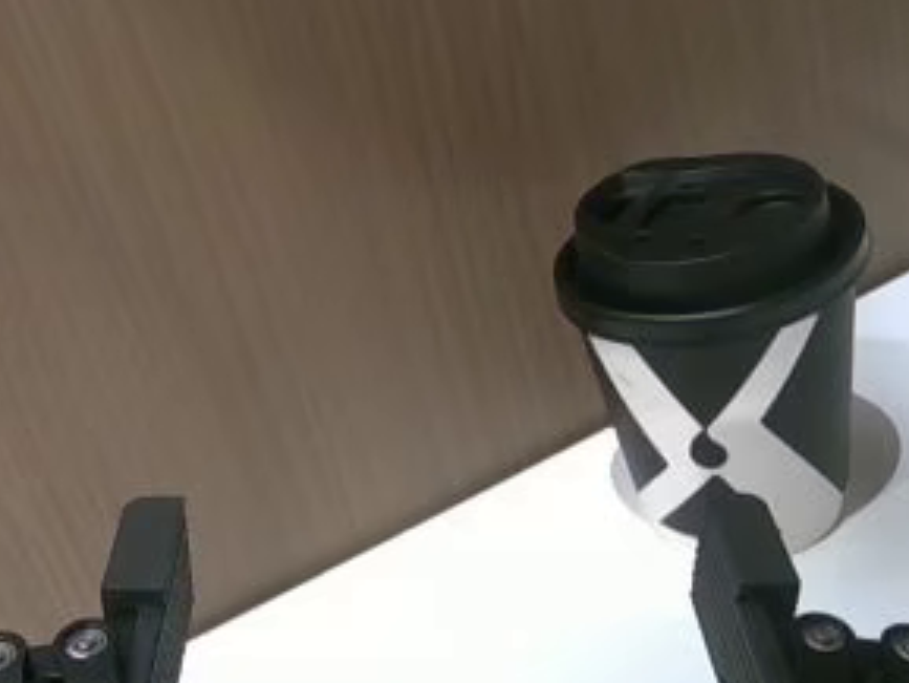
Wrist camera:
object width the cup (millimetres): 76
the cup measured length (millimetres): 117
